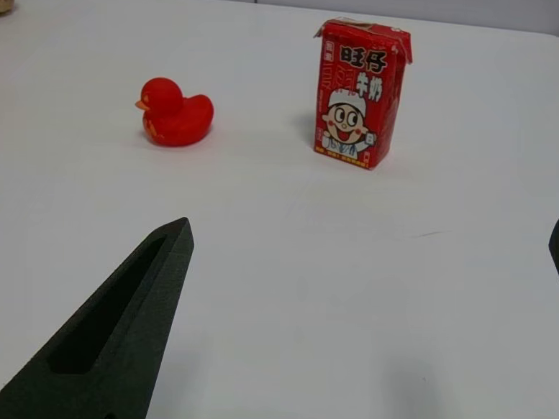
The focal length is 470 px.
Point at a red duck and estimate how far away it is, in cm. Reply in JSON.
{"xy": [174, 113], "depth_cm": 32.7}
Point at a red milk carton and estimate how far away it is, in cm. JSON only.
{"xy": [362, 93], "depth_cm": 30.5}
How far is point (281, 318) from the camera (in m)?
0.232
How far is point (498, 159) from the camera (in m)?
0.363
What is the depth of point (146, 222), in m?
0.278
